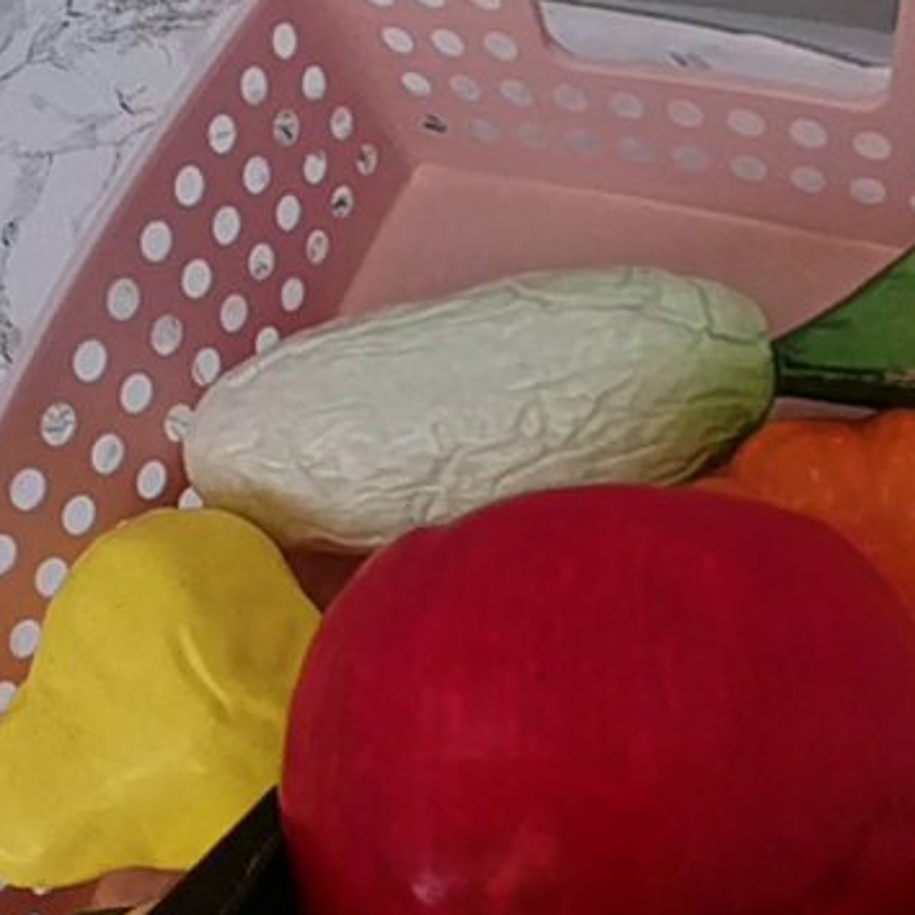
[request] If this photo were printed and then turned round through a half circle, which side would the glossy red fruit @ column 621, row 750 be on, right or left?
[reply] Left.
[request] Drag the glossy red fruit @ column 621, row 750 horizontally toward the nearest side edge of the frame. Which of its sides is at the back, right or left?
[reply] Left.
